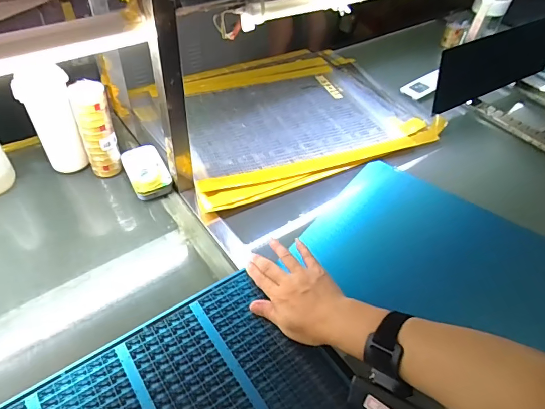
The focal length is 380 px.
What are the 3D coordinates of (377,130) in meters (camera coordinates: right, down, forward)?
(0.208, -0.146, 0.772)

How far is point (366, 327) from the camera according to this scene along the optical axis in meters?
0.40

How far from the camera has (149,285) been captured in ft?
1.69

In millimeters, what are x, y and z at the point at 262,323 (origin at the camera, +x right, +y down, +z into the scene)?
(-14, 152, 490)

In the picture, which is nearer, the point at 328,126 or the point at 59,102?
the point at 59,102

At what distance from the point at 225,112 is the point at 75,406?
1.879 ft

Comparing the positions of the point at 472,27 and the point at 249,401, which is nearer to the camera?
the point at 249,401

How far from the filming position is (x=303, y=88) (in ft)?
2.88

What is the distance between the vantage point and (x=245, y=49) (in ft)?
6.23

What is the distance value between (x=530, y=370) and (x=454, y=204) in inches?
17.25

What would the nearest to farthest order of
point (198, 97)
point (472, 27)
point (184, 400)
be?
point (184, 400)
point (198, 97)
point (472, 27)

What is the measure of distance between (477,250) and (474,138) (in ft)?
1.36

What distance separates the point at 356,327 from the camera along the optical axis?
403 mm

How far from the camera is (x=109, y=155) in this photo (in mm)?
623

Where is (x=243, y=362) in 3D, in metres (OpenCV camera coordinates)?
(-0.035, 0.188, 0.455)

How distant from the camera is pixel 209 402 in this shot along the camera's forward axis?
1.380 feet

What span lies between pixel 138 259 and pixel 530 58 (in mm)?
984

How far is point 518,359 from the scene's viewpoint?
29.9cm

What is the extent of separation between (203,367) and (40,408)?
0.582 feet

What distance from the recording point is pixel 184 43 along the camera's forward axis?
1.83m

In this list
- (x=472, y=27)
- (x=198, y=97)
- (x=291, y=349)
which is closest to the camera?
(x=291, y=349)

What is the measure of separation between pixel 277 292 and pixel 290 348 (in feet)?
0.23

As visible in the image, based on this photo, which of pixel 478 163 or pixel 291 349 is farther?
pixel 478 163
